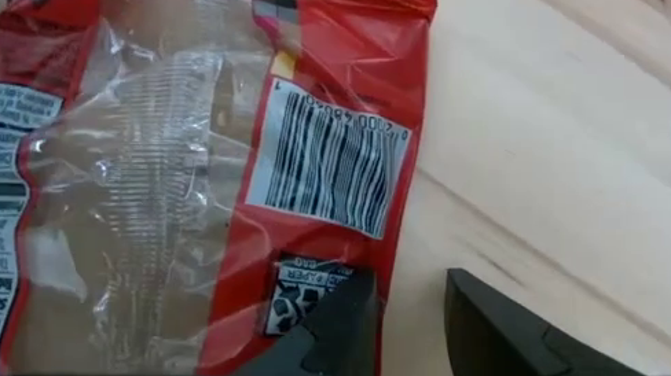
Q1. Estimate how far from the lens the surface at (457, 332) is. [meters] Digits only.
A1. 0.09

Q2. Say the depth of the surface at (422, 354). [meters] Digits only.
A2. 0.10

Q3. Estimate how far the surface at (341, 2) lies from the surface at (457, 332) in the physical scene. [meters] Digits only.
A3. 0.08

Q4. nearer the camera? the surface at (473, 335) or the surface at (182, 114)
A4. surface at (473, 335)

Q5. What's the camera's distance to the surface at (308, 205), in meters? Digits only.
A5. 0.10

Q6. Let me know the depth of the surface at (341, 2). [meters] Digits only.
A6. 0.11

Q7. how far away is the surface at (308, 205) from the surface at (422, 354)
[meters] Digits only.
A7. 0.04

Q8. How far from the camera would you say the surface at (580, 2) is, in meters? Digits only.
A8. 0.11

